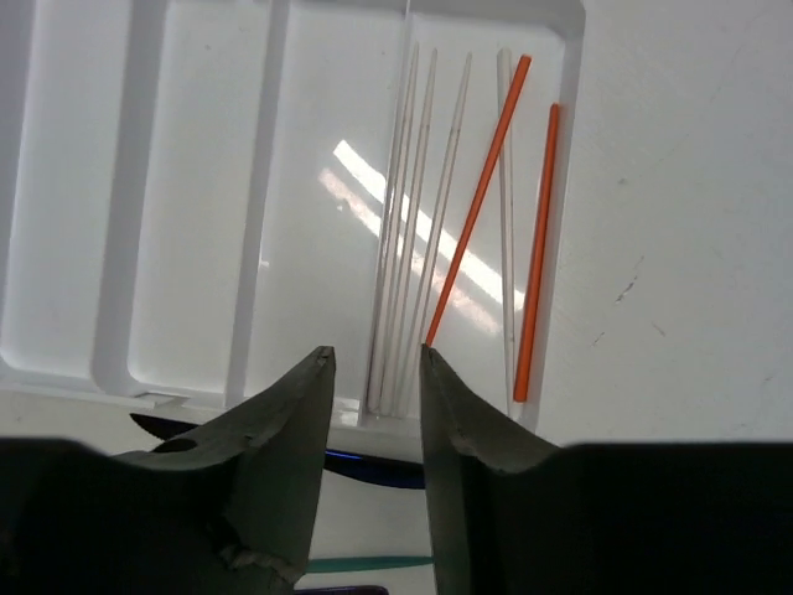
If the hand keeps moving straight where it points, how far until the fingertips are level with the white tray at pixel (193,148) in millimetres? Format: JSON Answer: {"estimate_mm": 195}
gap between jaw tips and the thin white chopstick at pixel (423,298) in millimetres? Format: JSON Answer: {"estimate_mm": 163}
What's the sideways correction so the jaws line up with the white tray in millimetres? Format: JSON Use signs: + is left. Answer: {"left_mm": 127}
